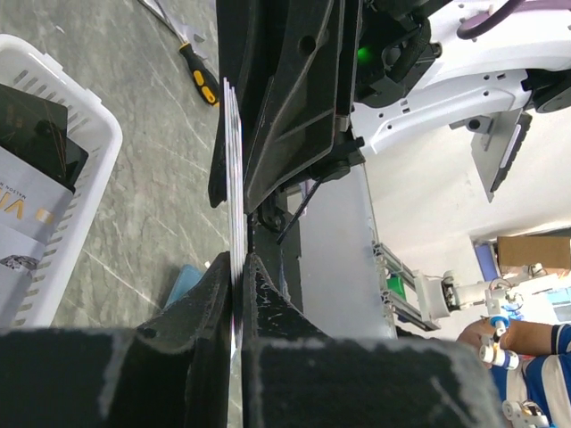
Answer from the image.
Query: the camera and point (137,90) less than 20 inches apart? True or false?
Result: True
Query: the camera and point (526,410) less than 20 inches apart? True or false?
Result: False
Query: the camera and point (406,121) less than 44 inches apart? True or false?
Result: True
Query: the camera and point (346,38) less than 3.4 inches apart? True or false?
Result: False
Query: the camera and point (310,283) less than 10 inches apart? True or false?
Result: False
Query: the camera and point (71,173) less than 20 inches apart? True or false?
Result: True
